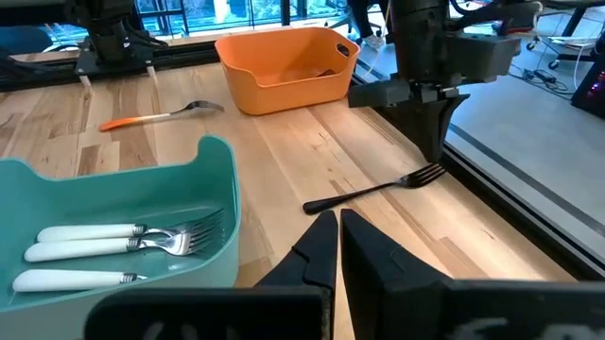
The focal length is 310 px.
> Work out how far the surface at (87, 71) is from the camera's viewpoint.
20.3 inches
> How far does the camera sit from the dark-handled fork at pixel (330, 202)?
12.9 inches
> Compare the depth of the surface at (343, 163) and the surface at (384, 246); which is closer to the camera?
The surface at (384, 246)
> Distance of the surface at (100, 125) from the lens?
17.2 inches
> Does the surface at (74, 145) lie beyond 21 inches of the camera? Yes or no?
No
> At what distance from the camera does the surface at (216, 108) appear?
18.7 inches
> I want to know how far the surface at (393, 273) is from the camera.
2.4 inches
> Estimate the distance that separates the surface at (384, 246) and the dark-handled fork at pixel (330, 202).
10.0 inches
